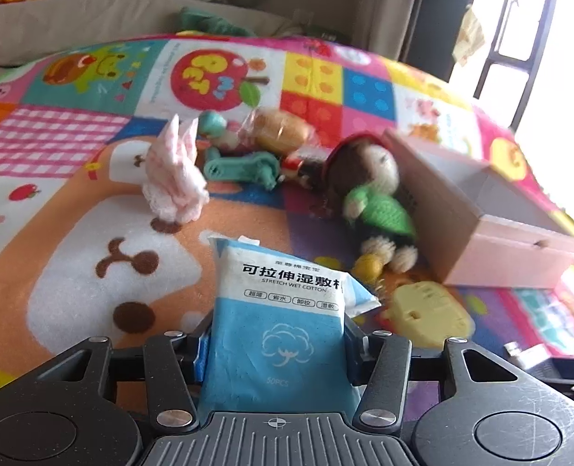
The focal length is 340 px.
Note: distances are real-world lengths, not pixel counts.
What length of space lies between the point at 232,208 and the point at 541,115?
9.428 ft

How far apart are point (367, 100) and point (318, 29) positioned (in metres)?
0.752

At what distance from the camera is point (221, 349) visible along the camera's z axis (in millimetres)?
102

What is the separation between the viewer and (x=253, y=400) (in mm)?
94

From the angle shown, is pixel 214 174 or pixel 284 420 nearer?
pixel 284 420

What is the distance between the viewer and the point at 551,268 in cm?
28.2

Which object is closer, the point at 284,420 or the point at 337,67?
the point at 284,420

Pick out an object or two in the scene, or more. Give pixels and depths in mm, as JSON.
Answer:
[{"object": "colourful play mat", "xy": [44, 151], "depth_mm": 302}, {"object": "pink knitted rabbit", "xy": [176, 174], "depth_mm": 223}, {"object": "yellow toy", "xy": [427, 313], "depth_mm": 189}, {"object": "wrapped bun", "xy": [279, 128], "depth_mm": 322}]

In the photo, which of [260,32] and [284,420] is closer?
[284,420]

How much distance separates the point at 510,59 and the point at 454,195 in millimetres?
3129

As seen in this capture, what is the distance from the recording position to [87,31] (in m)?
0.936

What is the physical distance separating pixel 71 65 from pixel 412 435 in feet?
1.962

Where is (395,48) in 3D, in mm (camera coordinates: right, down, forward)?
(312, -525, 850)

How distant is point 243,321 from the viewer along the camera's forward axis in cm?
11.1

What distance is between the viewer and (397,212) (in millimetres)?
261

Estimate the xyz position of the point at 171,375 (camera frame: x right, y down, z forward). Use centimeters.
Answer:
(-2.7, 3.4, 7.4)

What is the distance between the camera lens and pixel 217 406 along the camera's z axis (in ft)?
0.299

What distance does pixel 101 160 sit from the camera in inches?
11.78
